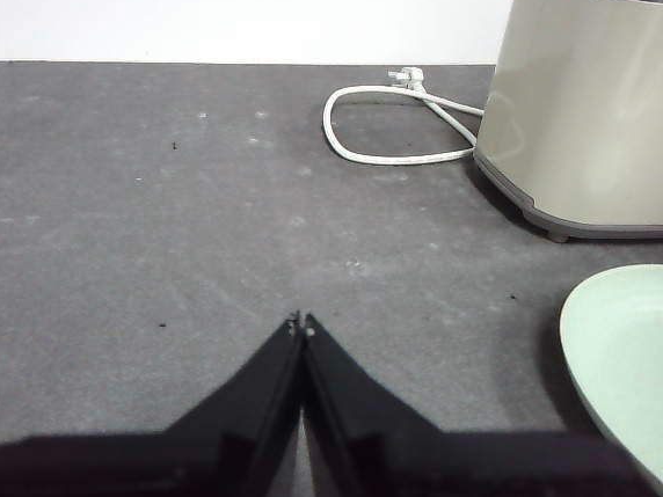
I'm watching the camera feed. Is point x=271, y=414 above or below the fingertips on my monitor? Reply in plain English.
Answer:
In the photo, point x=271, y=414 is below the fingertips.
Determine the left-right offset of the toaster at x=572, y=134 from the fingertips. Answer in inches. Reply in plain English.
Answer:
Centering the tool tip on the toaster at x=572, y=134 calls for a sideways translation of 7 in to the right.
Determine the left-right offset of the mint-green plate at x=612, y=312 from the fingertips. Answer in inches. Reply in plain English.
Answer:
Centering the tool tip on the mint-green plate at x=612, y=312 calls for a sideways translation of 7 in to the right.
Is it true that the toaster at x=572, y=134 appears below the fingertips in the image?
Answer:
No.
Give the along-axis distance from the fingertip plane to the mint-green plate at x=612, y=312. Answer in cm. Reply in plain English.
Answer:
For the fingertips to be even with the mint-green plate at x=612, y=312, the arm must advance 16 cm.
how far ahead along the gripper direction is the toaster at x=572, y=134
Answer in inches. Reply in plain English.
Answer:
The forward distance from the fingertips along the gripper's pointing direction to the toaster at x=572, y=134 is 9 in.
